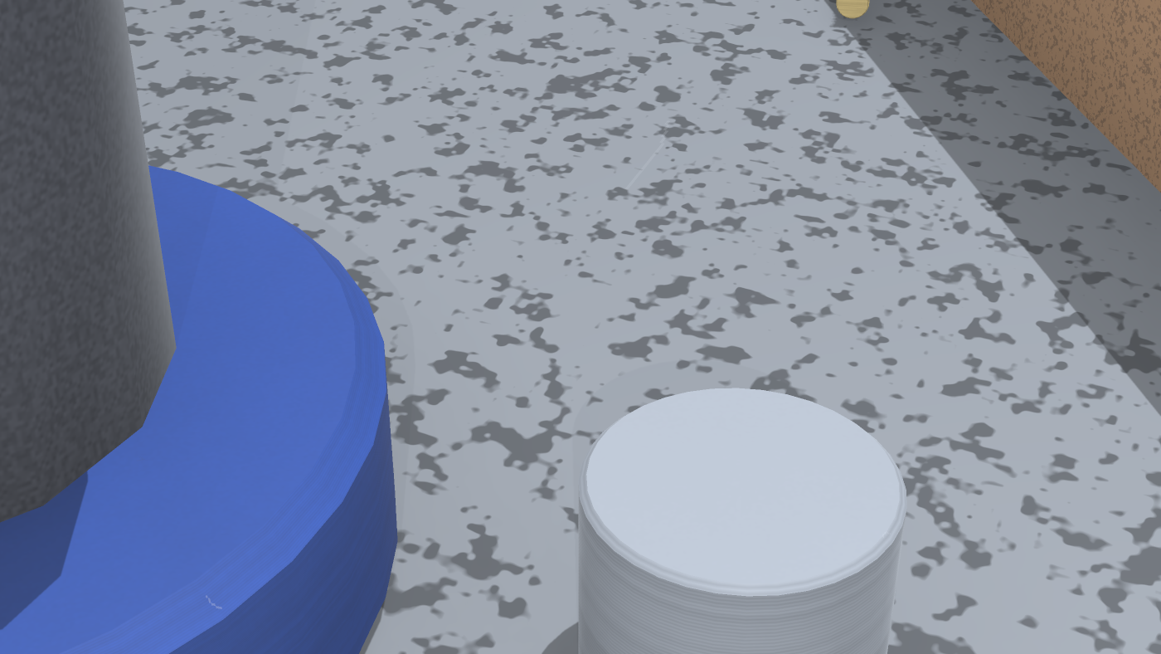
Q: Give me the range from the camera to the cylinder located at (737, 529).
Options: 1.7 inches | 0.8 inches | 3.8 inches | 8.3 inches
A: 8.3 inches
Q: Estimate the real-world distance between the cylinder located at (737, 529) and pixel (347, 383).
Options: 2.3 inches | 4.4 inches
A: 2.3 inches
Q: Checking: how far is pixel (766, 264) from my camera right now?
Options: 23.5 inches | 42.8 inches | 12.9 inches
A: 12.9 inches
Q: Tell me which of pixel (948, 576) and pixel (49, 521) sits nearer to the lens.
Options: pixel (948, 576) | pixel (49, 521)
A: pixel (49, 521)
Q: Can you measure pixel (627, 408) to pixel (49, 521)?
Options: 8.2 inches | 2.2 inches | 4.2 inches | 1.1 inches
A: 4.2 inches
